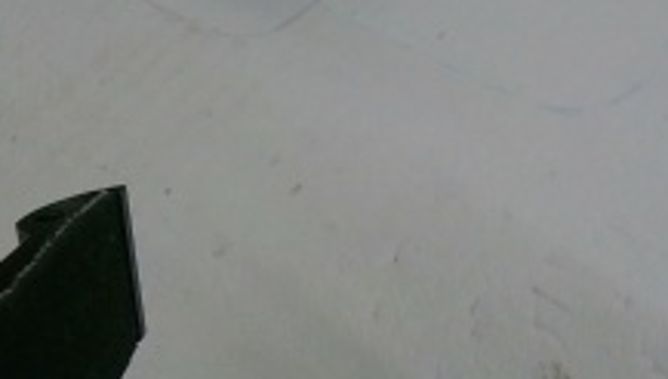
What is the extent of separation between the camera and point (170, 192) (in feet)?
0.758

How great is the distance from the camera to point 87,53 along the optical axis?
0.902 feet

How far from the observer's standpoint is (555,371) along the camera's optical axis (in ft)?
0.596

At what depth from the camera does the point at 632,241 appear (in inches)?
7.89

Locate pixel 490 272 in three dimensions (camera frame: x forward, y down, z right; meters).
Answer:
(0.200, 0.025, 0.048)

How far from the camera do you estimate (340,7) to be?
0.275 m

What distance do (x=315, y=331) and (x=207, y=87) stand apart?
109 millimetres

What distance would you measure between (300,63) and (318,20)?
0.98 inches

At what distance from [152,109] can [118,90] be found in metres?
0.018

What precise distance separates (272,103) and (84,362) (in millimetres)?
176

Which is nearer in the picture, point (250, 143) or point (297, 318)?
point (297, 318)

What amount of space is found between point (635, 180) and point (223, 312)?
13.8cm

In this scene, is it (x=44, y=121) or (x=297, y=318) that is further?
(x=44, y=121)

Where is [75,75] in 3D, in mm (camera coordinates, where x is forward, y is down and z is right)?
(269, -45, -101)

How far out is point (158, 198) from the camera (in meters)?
0.230

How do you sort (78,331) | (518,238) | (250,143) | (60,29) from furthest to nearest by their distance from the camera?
(60,29), (250,143), (518,238), (78,331)

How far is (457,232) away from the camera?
0.209 metres

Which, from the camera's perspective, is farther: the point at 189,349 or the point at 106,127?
the point at 106,127

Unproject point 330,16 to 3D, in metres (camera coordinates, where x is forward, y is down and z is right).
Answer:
(0.272, -0.070, -0.001)

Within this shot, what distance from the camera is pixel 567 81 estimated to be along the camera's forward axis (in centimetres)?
23.9

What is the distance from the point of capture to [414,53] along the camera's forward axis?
0.255m

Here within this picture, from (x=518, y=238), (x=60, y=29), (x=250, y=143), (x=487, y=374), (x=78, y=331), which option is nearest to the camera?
(x=78, y=331)

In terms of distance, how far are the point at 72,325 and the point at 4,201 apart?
179mm
